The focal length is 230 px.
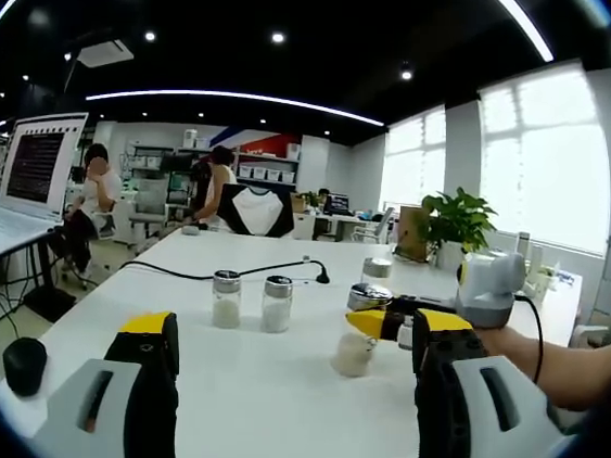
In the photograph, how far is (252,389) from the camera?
21.3 cm

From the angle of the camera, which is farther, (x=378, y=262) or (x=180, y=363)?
(x=378, y=262)

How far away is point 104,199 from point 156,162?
3590mm

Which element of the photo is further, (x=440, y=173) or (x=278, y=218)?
(x=440, y=173)

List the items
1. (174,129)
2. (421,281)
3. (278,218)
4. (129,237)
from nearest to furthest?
(421,281) < (278,218) < (129,237) < (174,129)

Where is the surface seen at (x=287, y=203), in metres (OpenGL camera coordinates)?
(-0.115, 0.160, -1.422)

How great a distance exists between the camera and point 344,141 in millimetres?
5283

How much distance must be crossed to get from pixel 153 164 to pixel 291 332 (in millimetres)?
5339

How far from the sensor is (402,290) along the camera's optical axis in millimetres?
603

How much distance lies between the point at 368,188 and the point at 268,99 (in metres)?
2.772

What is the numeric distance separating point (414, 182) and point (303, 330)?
3.604m

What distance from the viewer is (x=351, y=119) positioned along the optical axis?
457.7cm

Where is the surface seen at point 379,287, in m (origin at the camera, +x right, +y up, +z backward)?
(0.095, -0.075, -0.277)

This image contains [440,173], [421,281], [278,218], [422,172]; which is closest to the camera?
[421,281]

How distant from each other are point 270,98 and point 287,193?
256.8cm

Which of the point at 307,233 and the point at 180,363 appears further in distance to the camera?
the point at 307,233

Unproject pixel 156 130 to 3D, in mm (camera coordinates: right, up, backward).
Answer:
(-3607, 2335, -4295)

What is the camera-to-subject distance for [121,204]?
228.3 centimetres

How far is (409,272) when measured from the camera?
30.89 inches

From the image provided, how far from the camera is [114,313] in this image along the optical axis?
0.259 meters

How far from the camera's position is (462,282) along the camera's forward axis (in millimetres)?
186

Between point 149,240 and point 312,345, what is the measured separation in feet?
10.207

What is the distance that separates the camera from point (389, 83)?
269.5 centimetres
